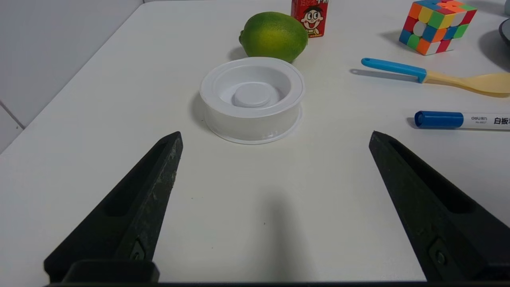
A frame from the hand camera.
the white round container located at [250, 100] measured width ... 92 millimeters.
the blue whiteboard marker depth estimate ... 247 millimeters.
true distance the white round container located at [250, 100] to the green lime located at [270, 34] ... 96 millimeters.
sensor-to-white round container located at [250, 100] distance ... 264 millimeters.
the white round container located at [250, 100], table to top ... 34 millimeters.
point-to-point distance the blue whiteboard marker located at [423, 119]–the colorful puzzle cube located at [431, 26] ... 178 millimeters.
